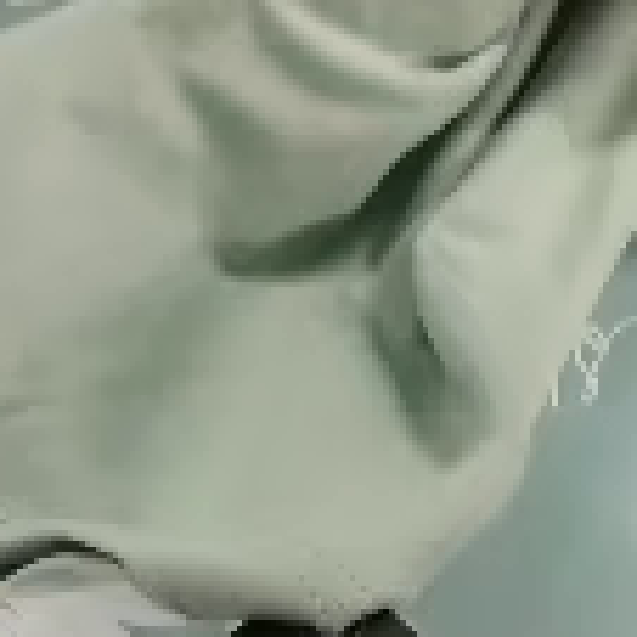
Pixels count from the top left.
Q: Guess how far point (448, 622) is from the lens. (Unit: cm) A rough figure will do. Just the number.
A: 35
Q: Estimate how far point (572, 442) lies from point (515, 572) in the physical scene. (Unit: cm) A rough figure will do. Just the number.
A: 4
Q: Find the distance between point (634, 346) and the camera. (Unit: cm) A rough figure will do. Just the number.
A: 39
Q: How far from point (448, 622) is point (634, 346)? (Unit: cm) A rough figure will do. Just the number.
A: 10
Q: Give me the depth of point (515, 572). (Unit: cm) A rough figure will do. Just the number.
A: 36
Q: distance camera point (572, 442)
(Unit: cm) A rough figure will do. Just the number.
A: 37
